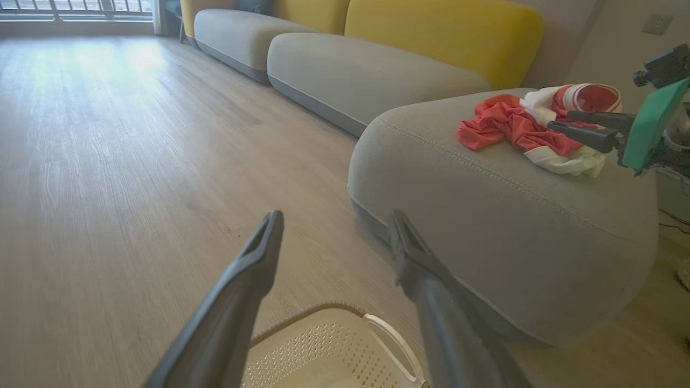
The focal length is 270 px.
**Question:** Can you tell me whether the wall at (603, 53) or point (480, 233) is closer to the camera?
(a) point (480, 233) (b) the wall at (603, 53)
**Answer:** a

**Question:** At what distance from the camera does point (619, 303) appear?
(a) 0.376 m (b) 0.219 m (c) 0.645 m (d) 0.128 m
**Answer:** a

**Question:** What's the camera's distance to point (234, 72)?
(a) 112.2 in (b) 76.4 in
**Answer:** b

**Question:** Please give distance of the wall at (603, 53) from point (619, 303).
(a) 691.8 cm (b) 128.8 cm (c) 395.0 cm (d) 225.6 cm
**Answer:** b

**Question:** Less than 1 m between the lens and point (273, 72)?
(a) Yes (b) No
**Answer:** b

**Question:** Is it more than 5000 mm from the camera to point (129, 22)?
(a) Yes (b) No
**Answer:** b

